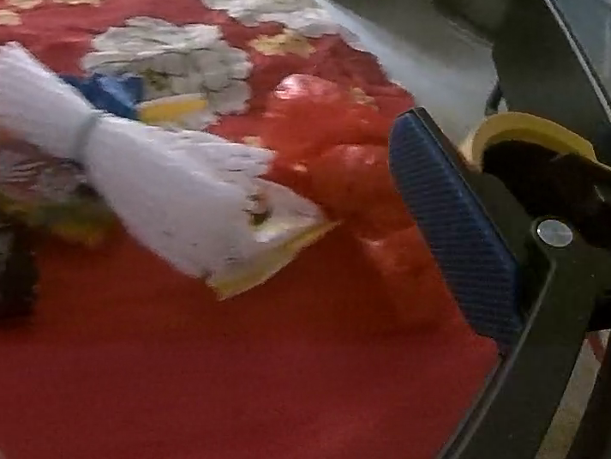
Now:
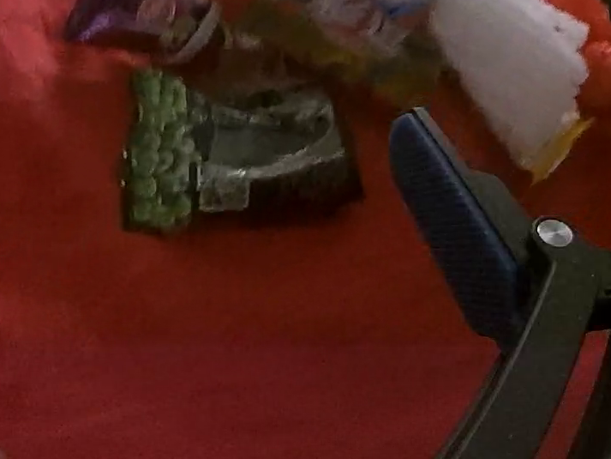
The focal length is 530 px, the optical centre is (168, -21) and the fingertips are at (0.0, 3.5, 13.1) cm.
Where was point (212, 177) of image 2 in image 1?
out of view
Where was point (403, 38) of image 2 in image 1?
[72, 187]
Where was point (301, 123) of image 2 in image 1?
out of view
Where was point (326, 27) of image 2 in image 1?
[2, 185]
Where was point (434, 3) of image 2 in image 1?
[82, 159]
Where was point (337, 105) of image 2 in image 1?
[19, 242]
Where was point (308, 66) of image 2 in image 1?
[4, 214]
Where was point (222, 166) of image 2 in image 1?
out of view
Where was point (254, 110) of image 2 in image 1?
out of view
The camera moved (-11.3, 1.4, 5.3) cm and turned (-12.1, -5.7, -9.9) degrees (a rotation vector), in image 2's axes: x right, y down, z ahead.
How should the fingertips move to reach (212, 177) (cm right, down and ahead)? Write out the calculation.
In image 1: out of view, so can't triangulate
Estimated depth ≈ 13.6 cm
Right of the camera ≈ 1.2 cm
Down from the camera ≈ 5.4 cm
From the fingertips = (right, down, depth) - fingertips = (1.2, 5.4, 13.6) - (0.0, 3.5, 13.1) = (1.2, 1.9, 0.5) cm
Between the fingers? no
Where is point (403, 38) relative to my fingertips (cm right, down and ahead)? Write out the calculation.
In image 1: (72, 187)
Lens distortion: too large to triangulate
Estimated depth ≈ 17.5 cm
Right of the camera ≈ 8.4 cm
Down from the camera ≈ 2.1 cm
From the fingertips = (right, down, depth) - fingertips = (8.4, 2.1, 17.5) - (0.0, 3.5, 13.1) = (8.4, -1.4, 4.4) cm
Between the fingers? no
